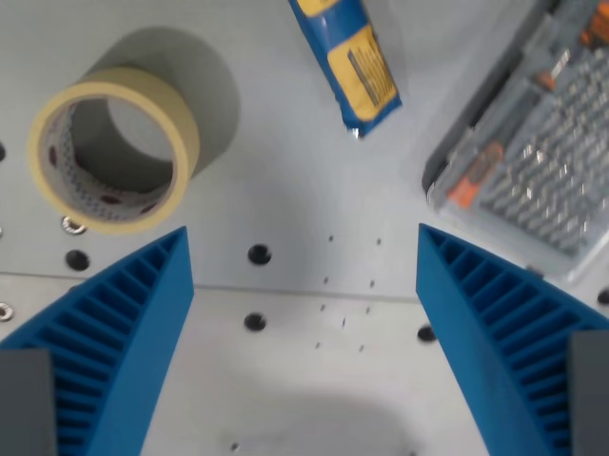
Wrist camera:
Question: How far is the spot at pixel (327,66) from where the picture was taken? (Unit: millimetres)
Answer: 352 mm

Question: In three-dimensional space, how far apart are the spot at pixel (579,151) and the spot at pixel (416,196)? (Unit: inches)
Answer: 4.3 in

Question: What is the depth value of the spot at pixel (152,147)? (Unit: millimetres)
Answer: 397 mm

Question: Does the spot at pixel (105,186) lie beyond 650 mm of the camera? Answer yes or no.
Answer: No

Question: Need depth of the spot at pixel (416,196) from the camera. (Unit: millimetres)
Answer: 415 mm

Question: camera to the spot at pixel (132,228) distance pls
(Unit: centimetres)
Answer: 36.8 cm

